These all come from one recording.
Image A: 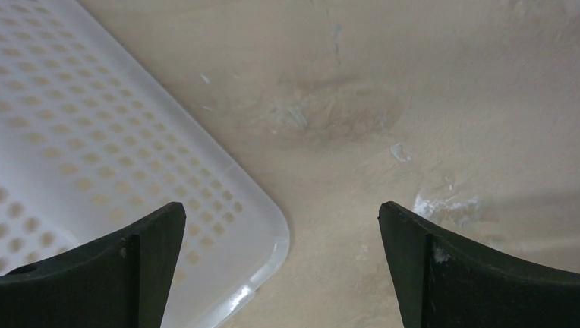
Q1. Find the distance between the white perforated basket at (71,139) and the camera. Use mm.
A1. Approximately 242 mm.

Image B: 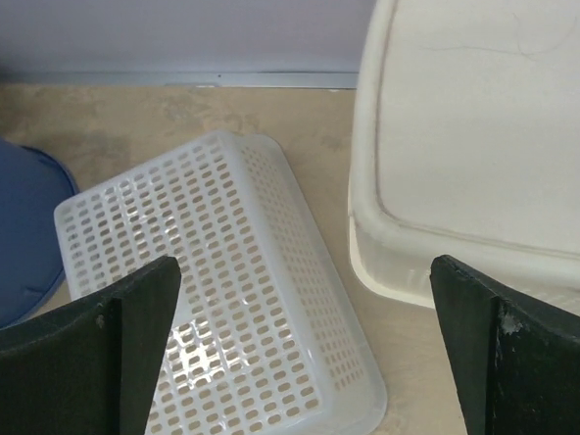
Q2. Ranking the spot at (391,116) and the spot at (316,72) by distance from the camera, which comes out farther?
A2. The spot at (316,72).

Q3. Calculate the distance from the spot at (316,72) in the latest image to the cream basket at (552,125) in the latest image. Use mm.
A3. Approximately 322 mm.

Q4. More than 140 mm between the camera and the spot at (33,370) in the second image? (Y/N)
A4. N.

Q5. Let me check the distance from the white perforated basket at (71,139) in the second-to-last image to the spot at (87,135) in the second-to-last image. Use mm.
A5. Approximately 15 mm.

